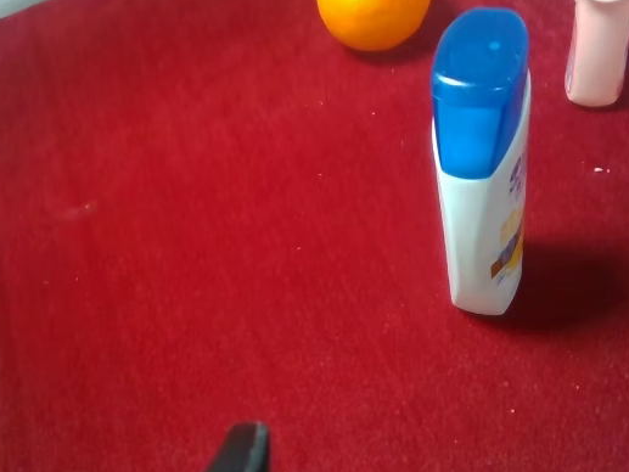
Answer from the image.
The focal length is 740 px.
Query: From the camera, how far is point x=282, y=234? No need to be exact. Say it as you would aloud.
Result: Four hundred twelve millimetres.
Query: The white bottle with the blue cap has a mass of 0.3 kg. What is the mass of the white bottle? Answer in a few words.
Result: 0.3 kg
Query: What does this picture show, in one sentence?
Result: It shows a white bottle with a blue cap on a red surface, with a round orange object and a pale pink item partly in view behind it.
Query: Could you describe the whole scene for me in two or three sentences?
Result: A white bottle with a blue cap stands upright on a red, fabric-like surface, casting a shadow to its right. A round orange object and a pale pink item are partly visible along the top edge. A dark, blurry tip, probably part of the gripper, pokes in at the bottom.
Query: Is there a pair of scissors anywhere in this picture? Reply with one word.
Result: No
